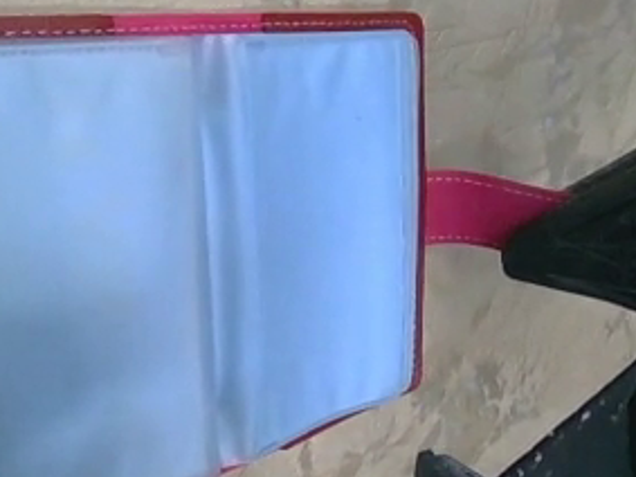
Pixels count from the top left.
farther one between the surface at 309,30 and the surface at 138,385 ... The surface at 309,30.
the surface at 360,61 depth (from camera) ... 21.3 cm.
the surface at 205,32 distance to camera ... 17.9 cm.
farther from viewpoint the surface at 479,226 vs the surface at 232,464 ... The surface at 479,226.
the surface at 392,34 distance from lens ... 22.3 cm.
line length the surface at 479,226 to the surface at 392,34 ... 5.9 cm.
